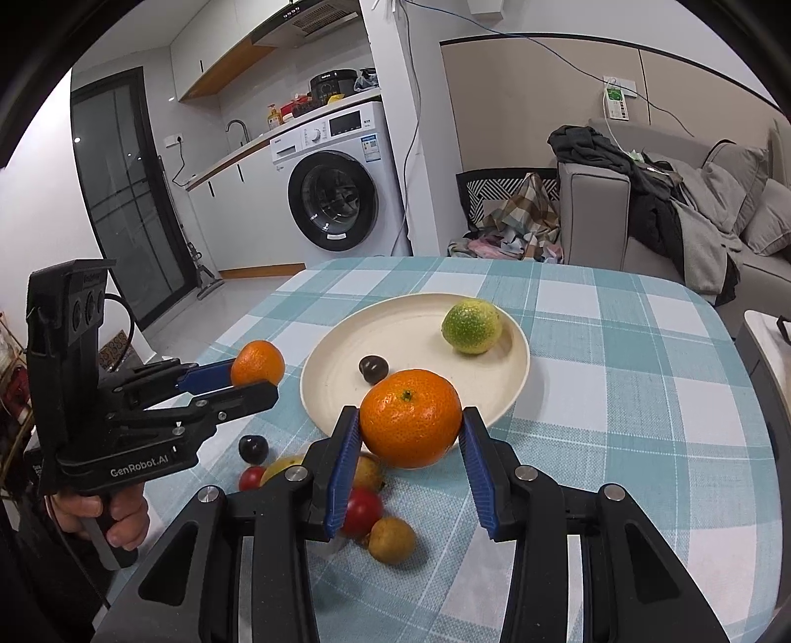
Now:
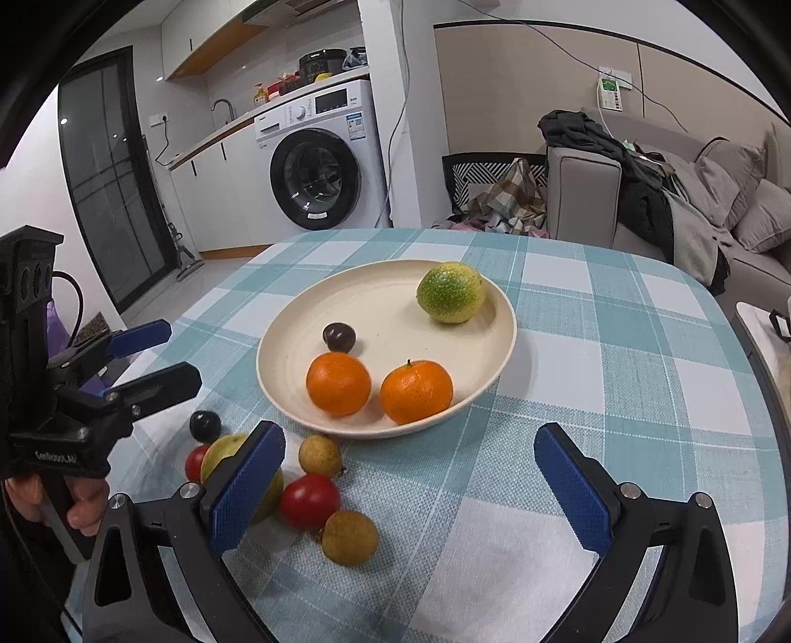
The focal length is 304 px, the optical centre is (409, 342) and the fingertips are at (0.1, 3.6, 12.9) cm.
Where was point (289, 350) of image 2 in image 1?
[328, 379]
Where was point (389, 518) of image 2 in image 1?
[423, 523]
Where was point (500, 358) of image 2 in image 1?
[516, 385]
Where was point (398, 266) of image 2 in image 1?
[423, 299]
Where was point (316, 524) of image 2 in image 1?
[363, 529]
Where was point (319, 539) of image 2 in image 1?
[366, 543]
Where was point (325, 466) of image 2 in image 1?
[368, 481]
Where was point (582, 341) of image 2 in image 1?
[589, 365]
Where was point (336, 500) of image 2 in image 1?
[379, 509]
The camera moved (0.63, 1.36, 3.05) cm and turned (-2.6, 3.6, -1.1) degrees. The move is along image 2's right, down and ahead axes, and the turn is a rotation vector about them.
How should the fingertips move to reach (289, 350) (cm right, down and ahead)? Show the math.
Same point in image 1: (328, 379)
Lens distortion: too large to triangulate
Estimated depth ≈ 23.5 cm
Right of the camera ≈ -9.8 cm
Down from the camera ≈ 0.7 cm
From the fingertips = (right, down, depth) - fingertips = (-9.8, 0.7, 23.5) - (0.1, 3.6, 12.9) = (-9.9, -2.9, 10.6) cm
Between the fingers? no
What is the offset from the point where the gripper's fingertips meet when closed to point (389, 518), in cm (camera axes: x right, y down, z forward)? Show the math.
Same point in image 1: (423, 523)
Lens distortion: too large to triangulate
Estimated depth ≈ 13.6 cm
Right of the camera ≈ -1.0 cm
Down from the camera ≈ 8.9 cm
From the fingertips = (right, down, depth) - fingertips = (-1.0, 8.9, 13.6) - (0.1, 3.6, 12.9) = (-1.1, 5.3, 0.7) cm
Between the fingers? no
